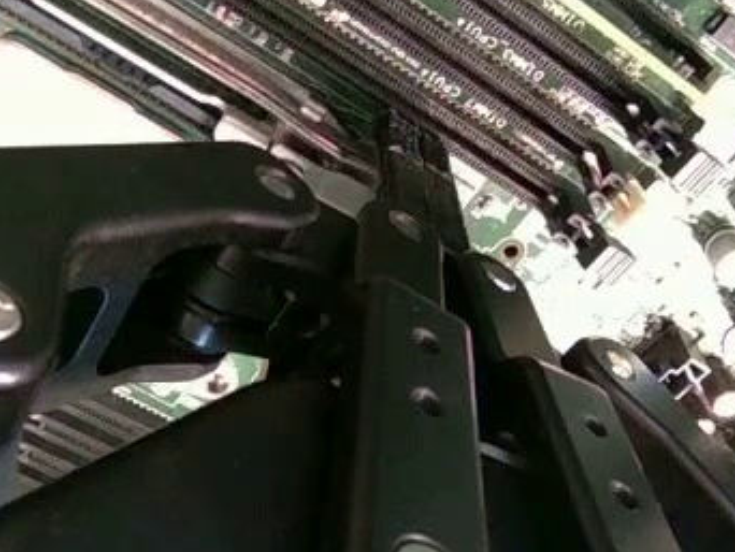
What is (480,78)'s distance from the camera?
0.484ft

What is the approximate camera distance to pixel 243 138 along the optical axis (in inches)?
5.92

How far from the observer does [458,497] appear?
0.08 metres

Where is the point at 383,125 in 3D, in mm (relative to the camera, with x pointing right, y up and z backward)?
(3, 26, -150)

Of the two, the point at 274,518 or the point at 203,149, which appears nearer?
the point at 274,518

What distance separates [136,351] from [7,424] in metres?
0.04

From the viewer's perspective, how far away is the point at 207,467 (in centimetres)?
7.7

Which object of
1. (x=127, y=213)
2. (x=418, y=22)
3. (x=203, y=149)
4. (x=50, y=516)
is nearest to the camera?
(x=50, y=516)

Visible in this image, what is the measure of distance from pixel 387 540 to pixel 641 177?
0.10 meters

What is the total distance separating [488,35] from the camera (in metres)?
0.14

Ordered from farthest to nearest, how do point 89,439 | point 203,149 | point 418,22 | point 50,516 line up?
point 89,439 > point 418,22 > point 203,149 > point 50,516

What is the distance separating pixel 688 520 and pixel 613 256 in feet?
0.17

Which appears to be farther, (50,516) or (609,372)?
(609,372)

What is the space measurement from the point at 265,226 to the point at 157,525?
50mm

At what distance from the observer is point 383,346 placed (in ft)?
0.31

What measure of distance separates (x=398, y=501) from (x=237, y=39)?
0.323 feet

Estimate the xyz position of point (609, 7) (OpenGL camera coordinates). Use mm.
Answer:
(39, 44, -144)

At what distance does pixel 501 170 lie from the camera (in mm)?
155

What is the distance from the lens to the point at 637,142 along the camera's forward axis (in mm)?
145

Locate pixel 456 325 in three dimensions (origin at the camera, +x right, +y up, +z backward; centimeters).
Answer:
(1.1, -0.6, -10.5)

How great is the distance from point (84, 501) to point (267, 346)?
52 millimetres

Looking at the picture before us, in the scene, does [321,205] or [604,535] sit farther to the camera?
[321,205]

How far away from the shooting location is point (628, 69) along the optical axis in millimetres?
146
